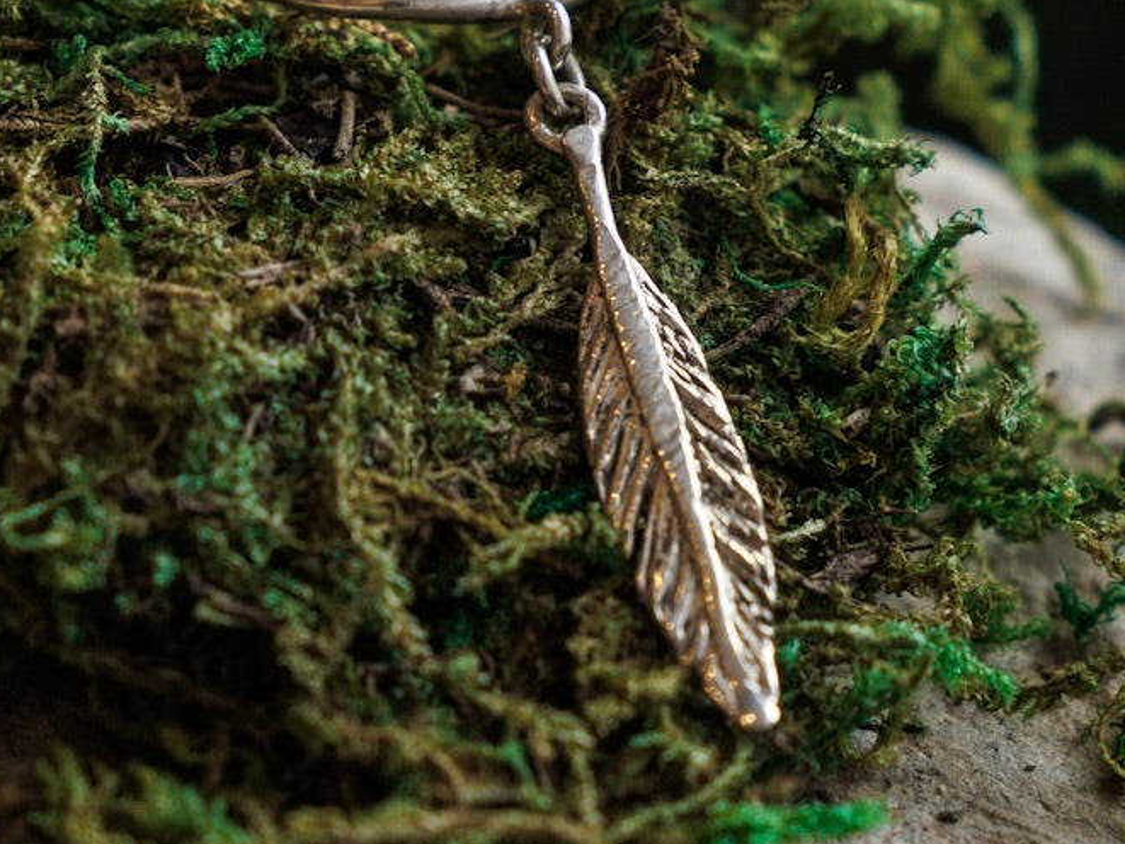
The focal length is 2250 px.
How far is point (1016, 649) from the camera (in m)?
0.076
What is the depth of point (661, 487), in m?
0.068
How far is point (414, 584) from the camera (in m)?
0.066
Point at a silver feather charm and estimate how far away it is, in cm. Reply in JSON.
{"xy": [671, 453], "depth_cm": 6.9}
